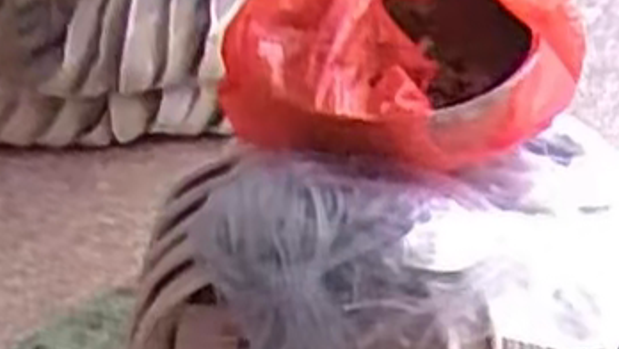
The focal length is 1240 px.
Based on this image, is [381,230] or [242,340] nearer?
[381,230]

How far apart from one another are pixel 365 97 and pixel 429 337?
19.2cm

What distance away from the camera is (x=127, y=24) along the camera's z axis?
1.349 metres

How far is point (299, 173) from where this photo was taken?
0.862 m

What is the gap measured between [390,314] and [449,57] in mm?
254

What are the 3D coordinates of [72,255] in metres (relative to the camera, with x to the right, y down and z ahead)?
(-0.244, 0.084, 1.319)

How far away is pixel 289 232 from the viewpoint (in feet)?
2.735

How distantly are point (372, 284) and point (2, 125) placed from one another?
80.3 centimetres

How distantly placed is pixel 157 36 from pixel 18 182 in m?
0.242

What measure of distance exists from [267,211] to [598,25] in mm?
1077

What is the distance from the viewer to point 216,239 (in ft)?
2.752

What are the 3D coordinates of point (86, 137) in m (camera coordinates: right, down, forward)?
(-0.253, -0.041, 1.464)

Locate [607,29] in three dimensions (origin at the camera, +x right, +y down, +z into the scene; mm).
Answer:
(434, -213, 1797)

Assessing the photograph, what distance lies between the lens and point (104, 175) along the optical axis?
144.2cm

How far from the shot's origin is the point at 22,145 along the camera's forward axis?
147.1 centimetres

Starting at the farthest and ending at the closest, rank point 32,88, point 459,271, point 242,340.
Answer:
point 32,88 → point 242,340 → point 459,271

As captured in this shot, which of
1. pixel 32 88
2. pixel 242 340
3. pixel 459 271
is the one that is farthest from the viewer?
pixel 32 88

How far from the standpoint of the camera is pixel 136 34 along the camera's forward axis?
135.4 centimetres

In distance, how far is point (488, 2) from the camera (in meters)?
0.905

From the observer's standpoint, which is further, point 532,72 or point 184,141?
point 184,141

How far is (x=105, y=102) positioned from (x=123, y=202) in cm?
14.2

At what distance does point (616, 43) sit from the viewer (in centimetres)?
182.8

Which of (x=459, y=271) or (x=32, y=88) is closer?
(x=459, y=271)
